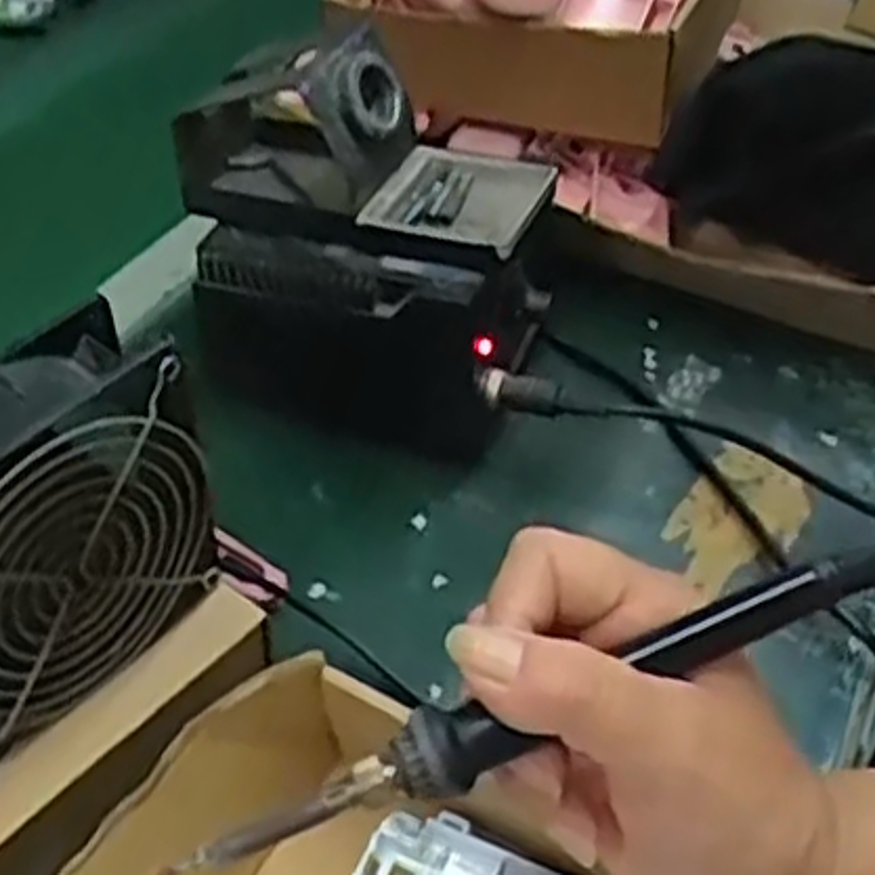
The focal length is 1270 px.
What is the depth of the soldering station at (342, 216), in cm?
59.6
